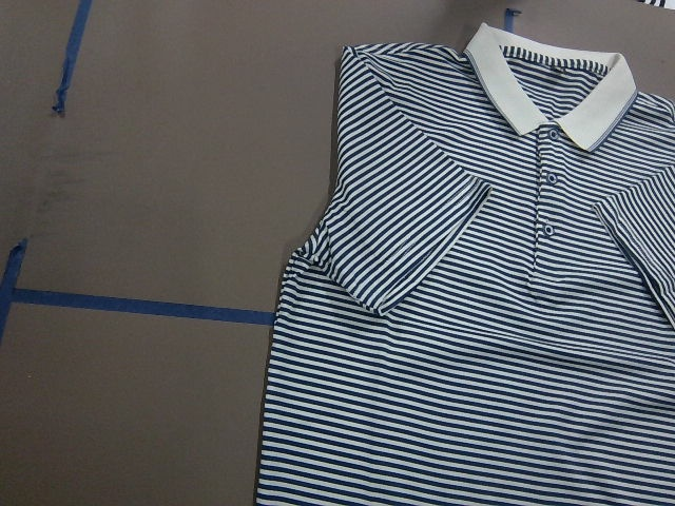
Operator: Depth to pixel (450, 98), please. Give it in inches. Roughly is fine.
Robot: 18
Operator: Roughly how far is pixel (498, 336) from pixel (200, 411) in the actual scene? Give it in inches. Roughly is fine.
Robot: 9
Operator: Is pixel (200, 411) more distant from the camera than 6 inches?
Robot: Yes.
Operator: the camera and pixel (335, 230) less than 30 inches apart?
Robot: Yes.
